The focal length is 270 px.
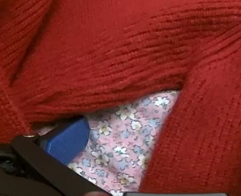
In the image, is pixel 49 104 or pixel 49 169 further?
pixel 49 104

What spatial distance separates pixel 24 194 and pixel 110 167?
9.7cm

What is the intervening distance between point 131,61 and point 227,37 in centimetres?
6.9

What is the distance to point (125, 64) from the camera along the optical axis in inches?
5.85

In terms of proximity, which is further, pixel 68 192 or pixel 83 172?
pixel 83 172

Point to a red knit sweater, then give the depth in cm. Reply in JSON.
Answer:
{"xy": [213, 15], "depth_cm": 16.0}

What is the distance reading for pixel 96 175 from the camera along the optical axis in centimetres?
15.9

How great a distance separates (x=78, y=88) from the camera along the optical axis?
14.6cm

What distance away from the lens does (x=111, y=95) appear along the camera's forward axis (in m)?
0.15

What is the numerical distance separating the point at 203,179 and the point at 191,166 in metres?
0.01

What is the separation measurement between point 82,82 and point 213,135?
0.266 ft

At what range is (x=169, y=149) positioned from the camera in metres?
0.15

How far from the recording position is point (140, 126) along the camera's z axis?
0.17m

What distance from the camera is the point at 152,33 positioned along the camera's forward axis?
0.15 meters

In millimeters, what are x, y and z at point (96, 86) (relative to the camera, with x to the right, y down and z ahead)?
(-13, -6, 146)

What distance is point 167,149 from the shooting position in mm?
153

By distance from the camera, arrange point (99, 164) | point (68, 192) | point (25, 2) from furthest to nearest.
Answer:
point (99, 164), point (25, 2), point (68, 192)

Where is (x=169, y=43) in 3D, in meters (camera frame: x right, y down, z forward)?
(0.030, -0.032, 0.159)
